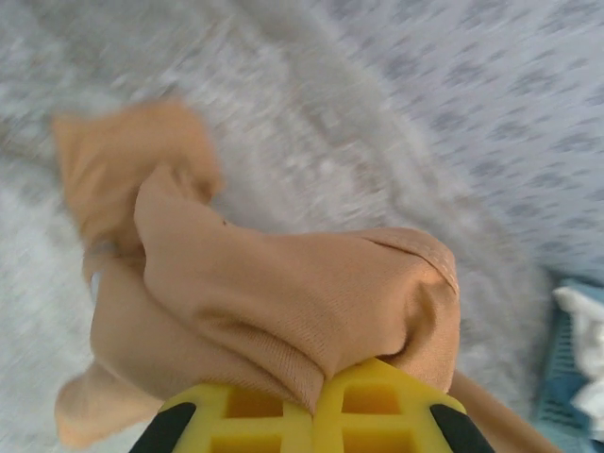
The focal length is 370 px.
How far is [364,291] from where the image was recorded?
78mm

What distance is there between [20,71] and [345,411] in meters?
0.39

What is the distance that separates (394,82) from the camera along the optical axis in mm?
557

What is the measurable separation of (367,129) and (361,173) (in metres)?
0.07

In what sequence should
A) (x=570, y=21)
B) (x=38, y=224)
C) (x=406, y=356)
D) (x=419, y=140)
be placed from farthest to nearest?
(x=419, y=140), (x=570, y=21), (x=38, y=224), (x=406, y=356)

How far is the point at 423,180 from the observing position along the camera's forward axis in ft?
1.88

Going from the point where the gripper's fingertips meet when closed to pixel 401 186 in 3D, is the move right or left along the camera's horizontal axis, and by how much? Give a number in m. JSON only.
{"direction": "right", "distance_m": 0.138}

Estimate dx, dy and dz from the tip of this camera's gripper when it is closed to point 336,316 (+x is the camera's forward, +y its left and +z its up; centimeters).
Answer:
(-2.0, -0.5, 1.8)

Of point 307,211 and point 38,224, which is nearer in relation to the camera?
point 38,224

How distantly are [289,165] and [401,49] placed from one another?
240 mm

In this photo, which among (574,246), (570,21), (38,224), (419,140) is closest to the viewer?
(38,224)

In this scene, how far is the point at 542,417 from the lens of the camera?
61.9cm

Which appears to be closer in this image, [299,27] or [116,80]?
[116,80]

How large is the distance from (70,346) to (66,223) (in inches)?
4.05

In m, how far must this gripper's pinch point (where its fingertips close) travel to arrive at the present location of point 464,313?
0.55

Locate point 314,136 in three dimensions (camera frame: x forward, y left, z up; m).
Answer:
(0.472, -0.010, 0.115)

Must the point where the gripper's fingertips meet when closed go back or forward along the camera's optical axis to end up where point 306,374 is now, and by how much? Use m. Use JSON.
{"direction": "back", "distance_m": 0.022}

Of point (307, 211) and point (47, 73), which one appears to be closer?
point (47, 73)

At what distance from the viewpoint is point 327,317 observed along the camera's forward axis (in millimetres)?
72

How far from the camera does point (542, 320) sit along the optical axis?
0.70 m

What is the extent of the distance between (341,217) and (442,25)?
27.3 centimetres

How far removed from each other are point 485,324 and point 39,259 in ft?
2.00

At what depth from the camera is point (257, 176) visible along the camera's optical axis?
41.8 centimetres

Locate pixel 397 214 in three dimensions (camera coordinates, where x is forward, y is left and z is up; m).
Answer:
(0.531, -0.131, 0.018)

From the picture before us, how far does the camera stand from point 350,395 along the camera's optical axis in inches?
2.75

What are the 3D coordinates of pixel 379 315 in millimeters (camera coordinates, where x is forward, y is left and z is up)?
(77, -15, -18)

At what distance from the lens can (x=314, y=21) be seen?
503 millimetres
